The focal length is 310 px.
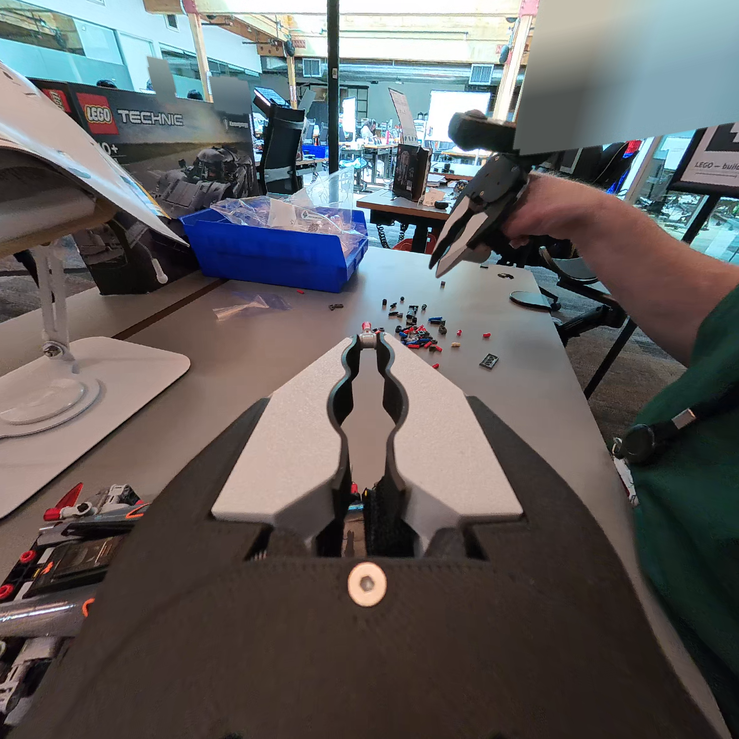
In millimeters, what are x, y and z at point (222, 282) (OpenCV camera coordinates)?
(-269, -159, 569)

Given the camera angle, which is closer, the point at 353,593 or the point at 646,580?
the point at 353,593

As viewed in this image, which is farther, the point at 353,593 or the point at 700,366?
the point at 700,366

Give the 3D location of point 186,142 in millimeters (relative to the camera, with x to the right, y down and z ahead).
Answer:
(-311, -385, 526)

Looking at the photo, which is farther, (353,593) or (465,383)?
(465,383)

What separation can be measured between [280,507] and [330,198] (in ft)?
2.238

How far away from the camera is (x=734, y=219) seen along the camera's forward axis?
11.852 ft

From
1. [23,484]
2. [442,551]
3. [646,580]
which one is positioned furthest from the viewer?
[23,484]

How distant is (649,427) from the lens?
250mm

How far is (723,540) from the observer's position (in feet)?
0.584

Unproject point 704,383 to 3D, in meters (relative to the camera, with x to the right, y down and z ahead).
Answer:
(0.264, 0.011, 0.244)

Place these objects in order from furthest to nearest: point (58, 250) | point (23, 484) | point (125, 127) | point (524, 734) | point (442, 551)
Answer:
point (125, 127) → point (58, 250) → point (23, 484) → point (442, 551) → point (524, 734)

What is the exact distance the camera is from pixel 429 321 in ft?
1.628

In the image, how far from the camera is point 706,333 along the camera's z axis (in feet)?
0.944

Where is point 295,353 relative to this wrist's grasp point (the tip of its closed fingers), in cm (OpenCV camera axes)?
(-9.8, -0.6, 25.6)

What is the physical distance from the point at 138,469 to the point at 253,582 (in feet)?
0.914

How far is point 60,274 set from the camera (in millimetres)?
301

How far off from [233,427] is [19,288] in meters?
2.953

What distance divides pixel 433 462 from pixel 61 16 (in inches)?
313.50

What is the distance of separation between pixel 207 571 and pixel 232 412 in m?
0.286

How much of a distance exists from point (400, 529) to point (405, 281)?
1.685ft

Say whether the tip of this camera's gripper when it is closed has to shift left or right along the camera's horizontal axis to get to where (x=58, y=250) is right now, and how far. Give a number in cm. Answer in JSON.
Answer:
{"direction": "left", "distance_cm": 29.1}

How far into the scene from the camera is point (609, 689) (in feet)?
0.129

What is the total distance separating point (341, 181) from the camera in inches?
24.00

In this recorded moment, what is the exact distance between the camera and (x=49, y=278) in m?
0.301

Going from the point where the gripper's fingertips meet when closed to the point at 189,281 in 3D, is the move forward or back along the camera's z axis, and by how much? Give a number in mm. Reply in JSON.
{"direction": "forward", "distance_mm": 413}

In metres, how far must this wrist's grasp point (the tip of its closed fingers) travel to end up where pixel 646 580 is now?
0.261
